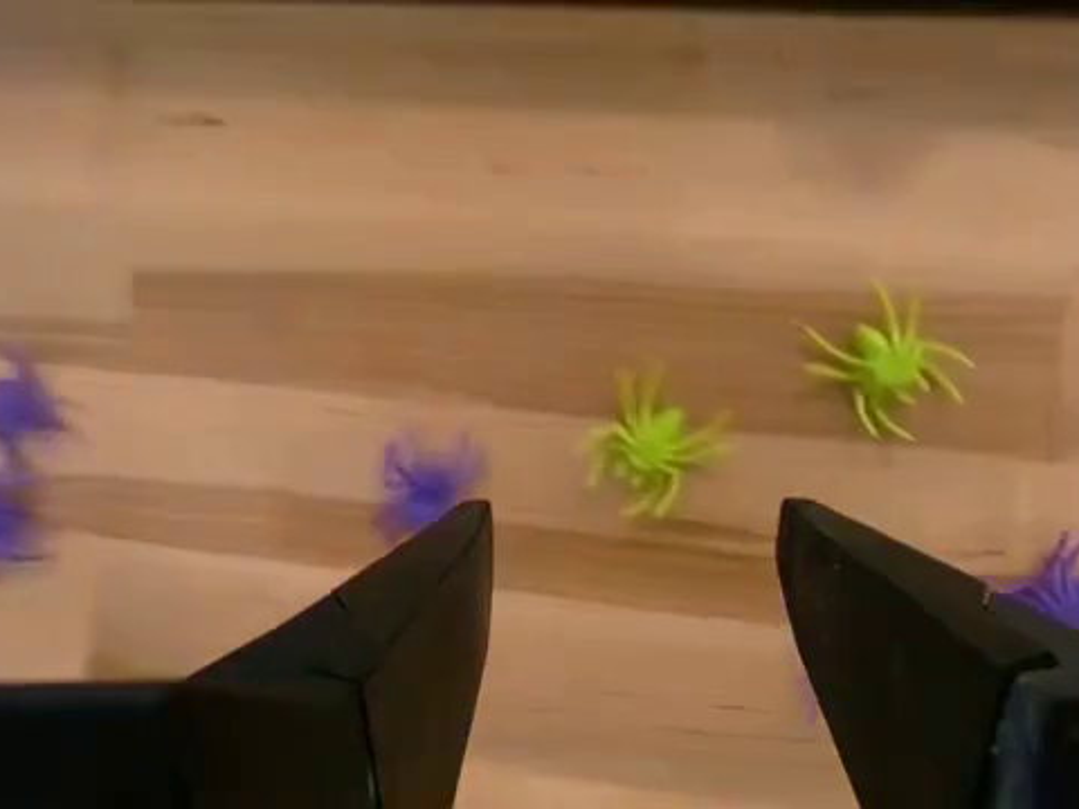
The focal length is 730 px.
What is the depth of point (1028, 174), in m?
0.16
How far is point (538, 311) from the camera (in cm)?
17.3
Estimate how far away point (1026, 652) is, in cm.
6.2
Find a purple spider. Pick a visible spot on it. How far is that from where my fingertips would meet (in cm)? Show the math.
Where the fingertips would meet: pixel (649, 528), depth ≈ 10.9 cm
Purple spider: pixel (432, 479), depth ≈ 17.7 cm
Forward = object depth - fingertip depth = 17.7 - 10.9 = 6.8 cm
Right of the fingertips ≈ -4.6 cm
Down from the fingertips ≈ 0.0 cm
Straight-line distance = √(forward² + right² + down²) = √(6.8² + (-4.6)² + 0.0²) = 8.2 cm
